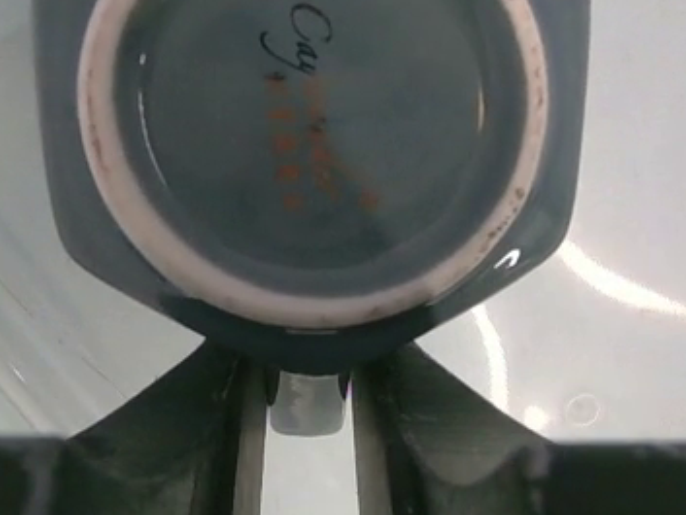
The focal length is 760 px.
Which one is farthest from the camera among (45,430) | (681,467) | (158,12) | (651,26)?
(45,430)

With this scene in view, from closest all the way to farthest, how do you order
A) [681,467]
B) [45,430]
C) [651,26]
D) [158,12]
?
[681,467] < [158,12] < [651,26] < [45,430]

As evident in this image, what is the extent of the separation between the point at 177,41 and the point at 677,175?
0.158 meters

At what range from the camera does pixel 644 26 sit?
0.189m

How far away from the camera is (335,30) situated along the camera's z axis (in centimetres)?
8.9

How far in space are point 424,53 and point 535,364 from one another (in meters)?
0.146

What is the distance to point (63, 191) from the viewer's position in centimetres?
8.8

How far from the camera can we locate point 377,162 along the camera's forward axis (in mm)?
92

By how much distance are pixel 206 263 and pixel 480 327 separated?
13.7cm

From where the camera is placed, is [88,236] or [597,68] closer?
[88,236]

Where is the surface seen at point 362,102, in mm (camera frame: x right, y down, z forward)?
(2, -19, 91)

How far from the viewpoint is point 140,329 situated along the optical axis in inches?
7.98

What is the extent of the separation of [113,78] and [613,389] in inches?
7.19

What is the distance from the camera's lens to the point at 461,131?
91 millimetres

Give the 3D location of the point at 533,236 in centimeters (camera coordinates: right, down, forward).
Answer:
(2.3, -0.3, 9.3)

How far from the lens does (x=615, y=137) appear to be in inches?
7.79

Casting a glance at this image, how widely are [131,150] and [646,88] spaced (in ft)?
0.496

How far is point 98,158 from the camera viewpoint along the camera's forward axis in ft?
0.282

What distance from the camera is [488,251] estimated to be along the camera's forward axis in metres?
0.090

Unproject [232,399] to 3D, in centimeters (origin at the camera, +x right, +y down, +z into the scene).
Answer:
(-1.4, 1.7, 9.4)

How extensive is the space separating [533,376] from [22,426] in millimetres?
144

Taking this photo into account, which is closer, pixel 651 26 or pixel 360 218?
pixel 360 218

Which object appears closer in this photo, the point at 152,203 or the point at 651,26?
the point at 152,203
